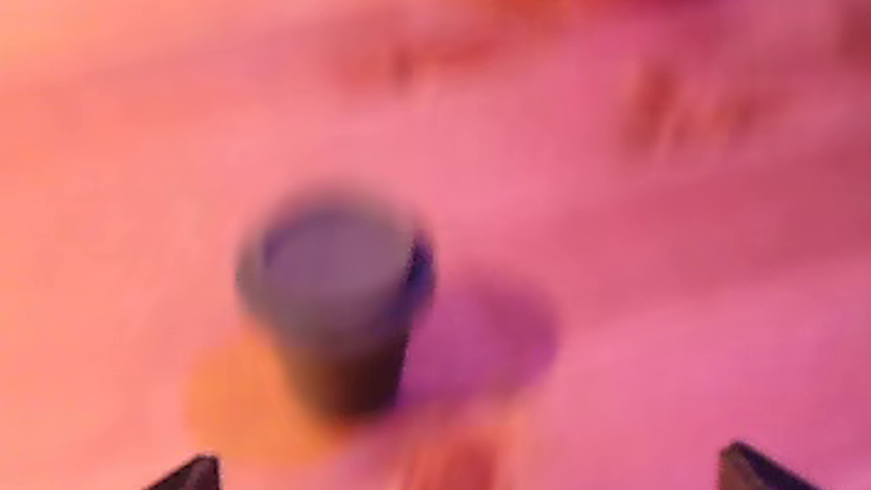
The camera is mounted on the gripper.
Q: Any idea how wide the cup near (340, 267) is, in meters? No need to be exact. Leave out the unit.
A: 0.03
